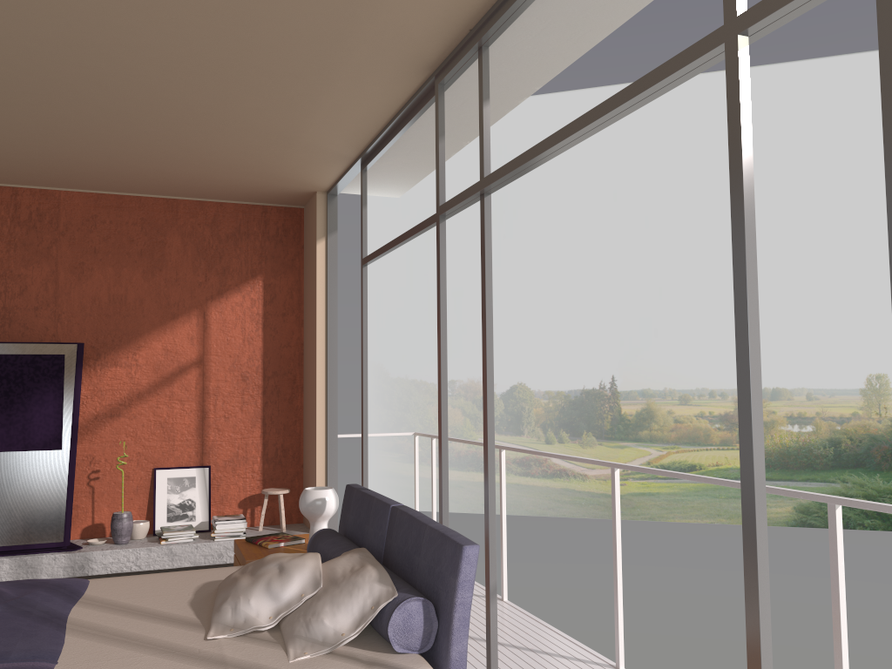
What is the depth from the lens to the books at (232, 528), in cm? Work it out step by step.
Opposite edges: (213, 529), (246, 527)
Actual size across the view ≈ 26.8 cm
Size in pixels = √((246 - 213)² + (529 - 527)²) = 33 px
Focal length ≈ 770 px
Distance from the camera = focal length × actual size / size in pixels = 770 × 26.8 / 33 = 625.3 cm
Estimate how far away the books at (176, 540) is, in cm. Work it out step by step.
Opposite edges: (160, 539), (197, 537)
Actual size across the view ≈ 30.2 cm
Size in pixels = √((197 - 160)² + (539 - 537)²) = 37 px
Distance from the camera = focal length × actual size / size in pixels = 770 × 30.2 / 37 = 628.5 cm
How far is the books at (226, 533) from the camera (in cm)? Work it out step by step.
Opposite edges: (210, 535), (245, 532)
Actual size across the view ≈ 28.8 cm
Size in pixels = √((245 - 210)² + (535 - 532)²) = 35 px
Distance from the camera = focal length × actual size / size in pixels = 770 × 28.8 / 35 = 633.6 cm
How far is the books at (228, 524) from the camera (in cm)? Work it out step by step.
Opposite edges: (211, 524), (246, 522)
Actual size across the view ≈ 29.2 cm
Size in pixels = √((246 - 211)² + (524 - 522)²) = 35 px
Distance from the camera = focal length × actual size / size in pixels = 770 × 29.2 / 35 = 642.4 cm
